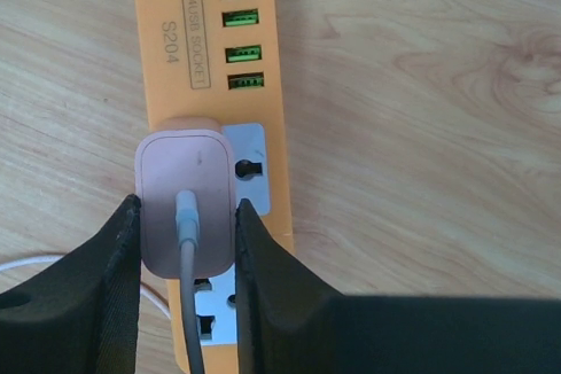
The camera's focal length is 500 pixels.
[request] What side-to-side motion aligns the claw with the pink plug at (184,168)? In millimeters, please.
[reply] About 2 mm to the left, I think.
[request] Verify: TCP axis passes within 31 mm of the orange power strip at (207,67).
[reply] yes
